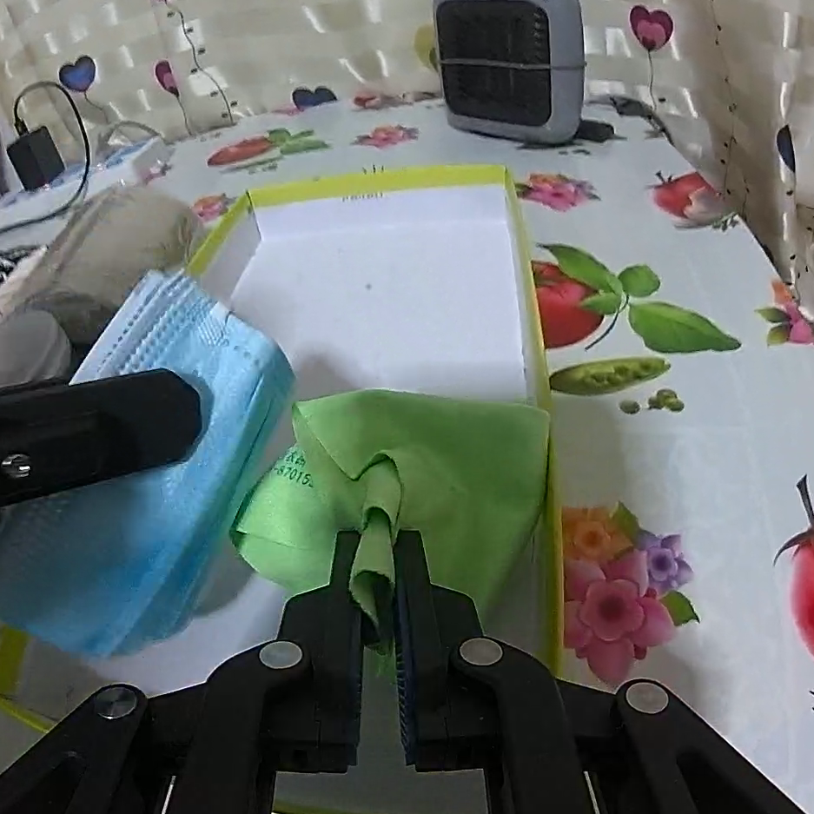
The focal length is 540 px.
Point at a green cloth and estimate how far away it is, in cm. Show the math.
Location: (459, 473)
Edges: (296, 443), (521, 550)
Apparent size = sqrt((521 - 296)^2 + (550 - 443)^2) = 249 px
True size: about 6.2 cm
Distance from the camera = focal length * true size / apparent size = 540 * 6.2 / 249 = 13.4 cm
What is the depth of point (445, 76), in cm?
35.3
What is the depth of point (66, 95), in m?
0.48
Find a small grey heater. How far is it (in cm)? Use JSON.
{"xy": [507, 29], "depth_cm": 29.1}
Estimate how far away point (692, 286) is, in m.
0.22
